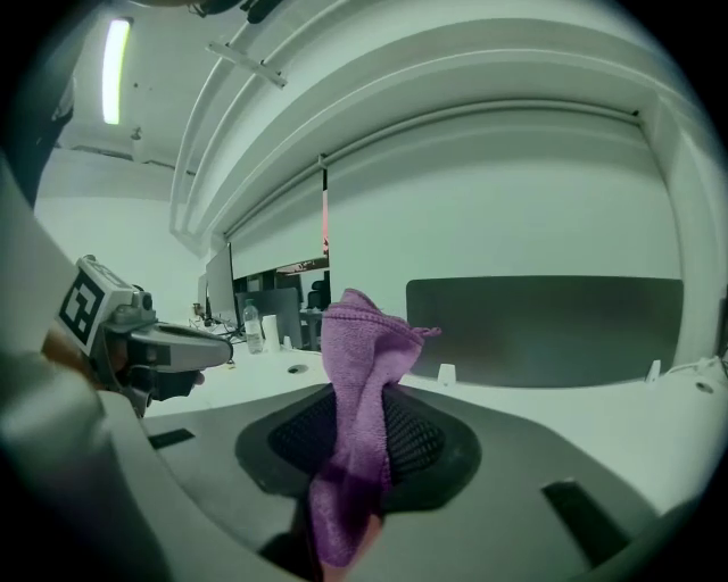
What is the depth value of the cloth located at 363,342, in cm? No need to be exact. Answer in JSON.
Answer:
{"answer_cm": 10}
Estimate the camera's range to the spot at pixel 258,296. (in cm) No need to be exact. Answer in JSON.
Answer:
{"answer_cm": 73}
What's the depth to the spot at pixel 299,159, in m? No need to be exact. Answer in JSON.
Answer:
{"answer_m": 0.79}
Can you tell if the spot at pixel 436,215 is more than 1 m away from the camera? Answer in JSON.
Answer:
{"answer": false}
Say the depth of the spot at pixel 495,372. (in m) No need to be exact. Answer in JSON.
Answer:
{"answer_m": 0.30}
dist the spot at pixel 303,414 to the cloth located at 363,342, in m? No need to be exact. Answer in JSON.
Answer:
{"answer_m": 0.05}
